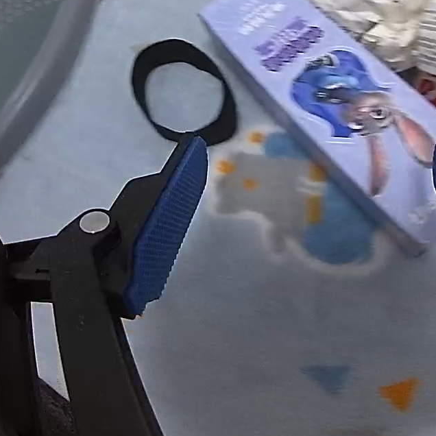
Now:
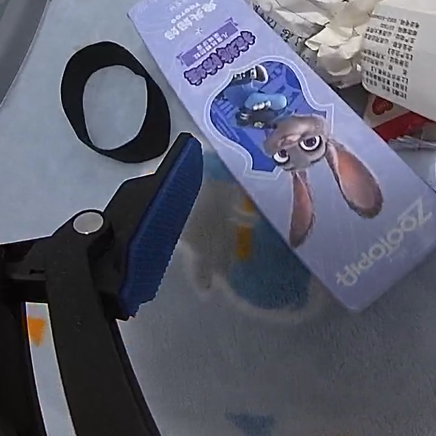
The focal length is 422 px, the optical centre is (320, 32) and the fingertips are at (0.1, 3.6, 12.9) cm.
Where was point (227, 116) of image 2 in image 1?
[306, 95]
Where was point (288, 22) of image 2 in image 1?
[347, 20]
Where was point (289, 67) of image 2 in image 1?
[355, 55]
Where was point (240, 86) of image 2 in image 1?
[314, 71]
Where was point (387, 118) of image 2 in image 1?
out of view
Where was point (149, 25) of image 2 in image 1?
[223, 22]
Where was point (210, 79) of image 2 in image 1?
[286, 65]
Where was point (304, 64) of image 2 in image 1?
[367, 52]
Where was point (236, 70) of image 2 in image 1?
[309, 58]
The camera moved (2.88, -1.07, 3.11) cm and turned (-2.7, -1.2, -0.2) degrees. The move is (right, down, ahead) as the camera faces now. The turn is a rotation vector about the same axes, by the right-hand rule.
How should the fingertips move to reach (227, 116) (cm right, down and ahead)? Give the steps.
In image 1: (306, 95)
Lens distortion: small
Without the rotation = (306, 95) rotated by (2.7, 1.2, 0.2) degrees = (315, 75)
Disparity in x = 315 − 227 = 88 px
Pixels from centre = 315 − 320 = -5 px
Depth = (focal length × move right − pixels from centre × move ahead) ÷ disparity = (422 × 2.88 − (-5) × 3.11) ÷ 88 = (1215.36 − (-15.55)) ÷ 88 = 1230.91 ÷ 88 = 14.0 cm
Right of the camera = (x − centre x) × depth ÷ focal length = (227 − 320) × 14.0 ÷ 422 = -3.1 cm
Down from the camera = (y − centre y) × depth ÷ focal length = (116 − 32) × 14.0 ÷ 422 = 2.8 cm
From the fingertips = (right, down, depth) − fingertips = (-3.1, 2.8, 14.0) − (0.1, 3.6, 12.9) = (-3.2, -0.8, 1.1) cm
Between the fingers? maybe
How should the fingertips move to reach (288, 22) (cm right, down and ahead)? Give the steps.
In image 1: (347, 20)
Lens distortion: small
Without the rotation = (347, 20) rotated by (2.7, 1.2, 0.2) degrees = (356, 0)
Disparity in x = 356 − 288 = 68 px
Pixels from centre = 356 − 320 = 36 px
Depth = (focal length × move right − pixels from centre × move ahead) ÷ disparity = (422 × 2.88 − 36 × 3.11) ÷ 68 = (1215.36 − 111.96) ÷ 68 = 1103.4 ÷ 68 = 16.2 cm
Right of the camera = (x − centre x) × depth ÷ focal length = (288 − 320) × 16.2 ÷ 422 = -1.2 cm
Down from the camera = (y − centre y) × depth ÷ focal length = (22 − 32) × 16.2 ÷ 422 = -0.4 cm
From the fingertips = (right, down, depth) − fingertips = (-1.2, -0.4, 16.2) − (0.1, 3.6, 12.9) = (-1.3, -4.0, 3.3) cm
Between the fingers? no
